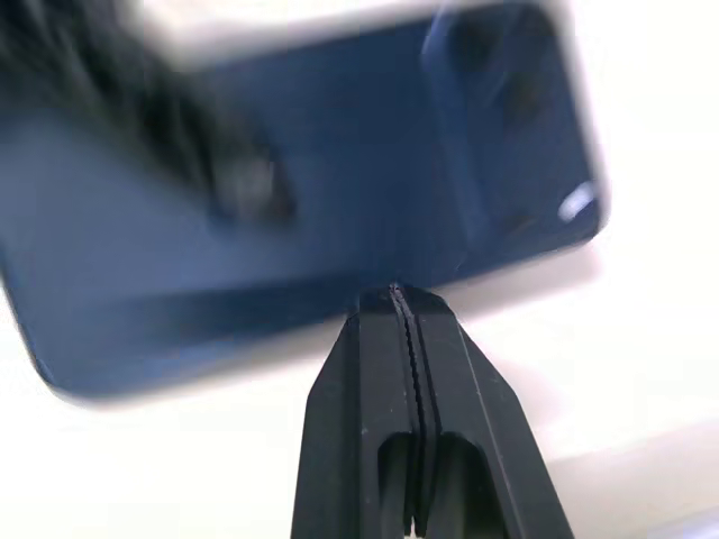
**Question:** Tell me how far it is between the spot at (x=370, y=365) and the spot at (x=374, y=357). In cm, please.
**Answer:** 0.2 cm.

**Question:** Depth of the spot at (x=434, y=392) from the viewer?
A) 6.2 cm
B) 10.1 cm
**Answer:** A)

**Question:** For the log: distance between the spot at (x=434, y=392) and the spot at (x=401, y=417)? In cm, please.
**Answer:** 0.6 cm.

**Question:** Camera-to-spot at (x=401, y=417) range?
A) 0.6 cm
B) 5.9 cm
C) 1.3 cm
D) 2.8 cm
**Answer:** B)

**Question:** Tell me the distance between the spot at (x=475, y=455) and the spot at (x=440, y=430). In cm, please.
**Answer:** 0.5 cm.

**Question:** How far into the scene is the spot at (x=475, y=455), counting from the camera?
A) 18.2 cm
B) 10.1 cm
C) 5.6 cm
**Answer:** C)

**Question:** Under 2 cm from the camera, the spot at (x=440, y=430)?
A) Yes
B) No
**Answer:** B)

